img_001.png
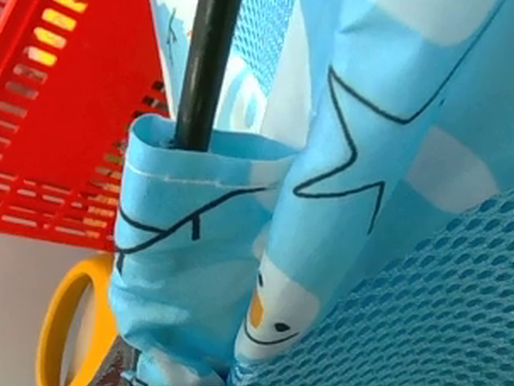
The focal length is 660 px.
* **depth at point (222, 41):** 0.091 metres
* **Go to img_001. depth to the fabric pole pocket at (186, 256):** 0.100 metres
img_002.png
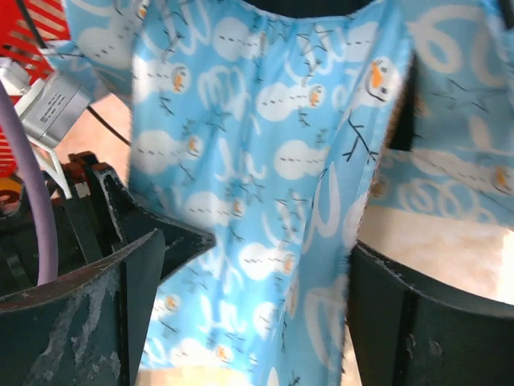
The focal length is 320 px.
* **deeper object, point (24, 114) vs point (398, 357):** point (24, 114)
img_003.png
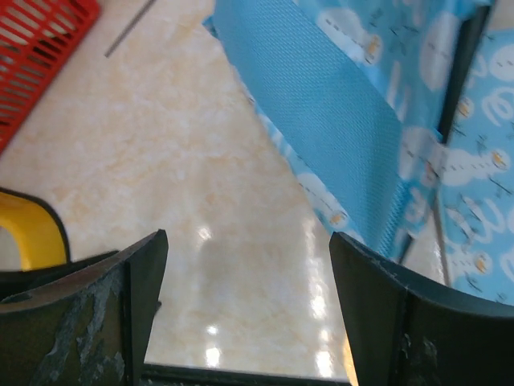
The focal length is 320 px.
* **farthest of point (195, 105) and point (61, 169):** point (61, 169)
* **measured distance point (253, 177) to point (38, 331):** 0.329 metres
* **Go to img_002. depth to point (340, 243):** 0.124 metres
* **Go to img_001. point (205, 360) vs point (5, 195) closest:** point (205, 360)
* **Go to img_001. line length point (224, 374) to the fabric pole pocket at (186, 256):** 0.025 metres
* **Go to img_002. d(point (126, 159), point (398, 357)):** 0.385 metres
